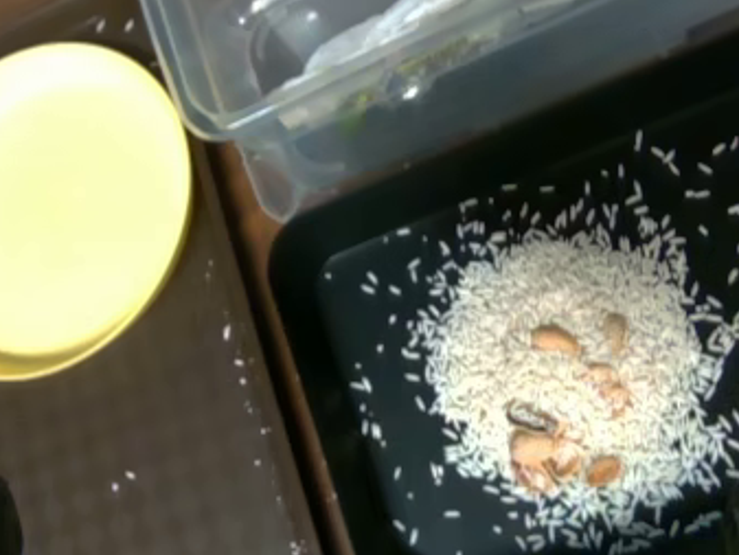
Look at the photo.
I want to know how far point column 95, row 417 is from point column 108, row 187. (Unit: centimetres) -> Just about 12.1 centimetres.
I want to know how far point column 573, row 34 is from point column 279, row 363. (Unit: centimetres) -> Just about 19.8 centimetres.
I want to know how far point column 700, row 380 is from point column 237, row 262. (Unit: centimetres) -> Just about 21.6 centimetres.
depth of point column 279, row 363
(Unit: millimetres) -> Depth: 339 millimetres.
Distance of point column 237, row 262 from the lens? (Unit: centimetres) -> 35.4 centimetres from the camera.
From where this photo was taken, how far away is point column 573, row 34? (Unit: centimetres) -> I'd estimate 30.8 centimetres.
